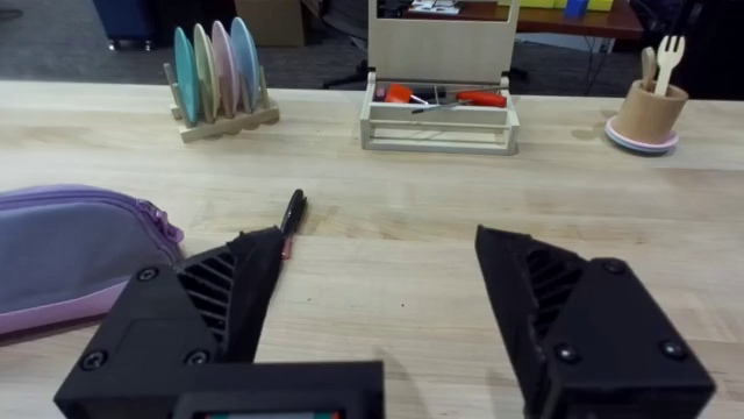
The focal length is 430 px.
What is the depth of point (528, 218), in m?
0.42
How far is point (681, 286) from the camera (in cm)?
35.8
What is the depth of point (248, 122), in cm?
56.0
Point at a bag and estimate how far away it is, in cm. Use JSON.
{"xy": [70, 251], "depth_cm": 30.7}
